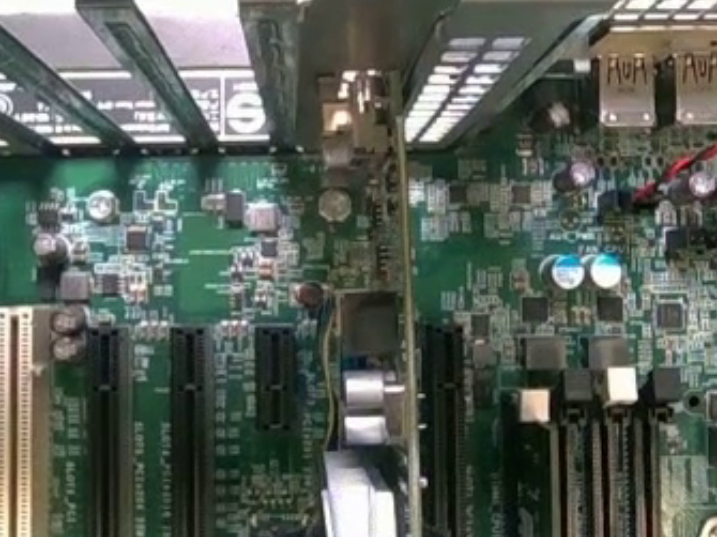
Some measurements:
### How far away from the viewer does point (150, 360) sit?
[A] 12 in
[B] 8 in
B

### What's the extra depth of point (692, 437) beyond point (140, 52)?
[A] 22 in
[B] 7 in
[C] 12 in
[D] 4 in
D

### How far is point (24, 418) from point (140, 52)?
[A] 8 in
[B] 4 in
[C] 2 in
B

### How far is it from point (150, 360) over to point (692, 437)?
[A] 5 in
[B] 21 in
[C] 11 in
[D] 3 in
A

### Can you measure point (290, 223) to point (185, 527)?
[A] 3 in
[B] 11 in
[C] 6 in
A

### From the camera, how far is point (185, 527)?
[A] 8 in
[B] 22 in
[C] 13 in
[D] 5 in
A

### What's the depth to point (268, 473)?
[A] 13 in
[B] 3 in
[C] 8 in
[D] 5 in
C

